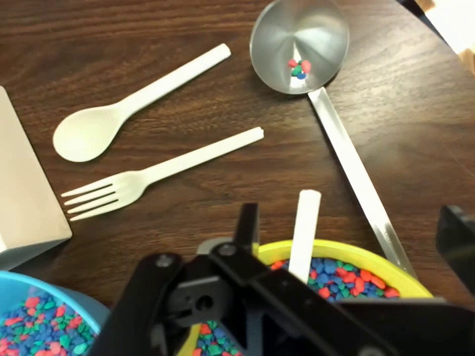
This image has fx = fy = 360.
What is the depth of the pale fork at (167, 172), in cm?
27.3
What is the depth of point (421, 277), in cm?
25.5
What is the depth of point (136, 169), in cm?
27.3
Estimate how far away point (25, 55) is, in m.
0.283
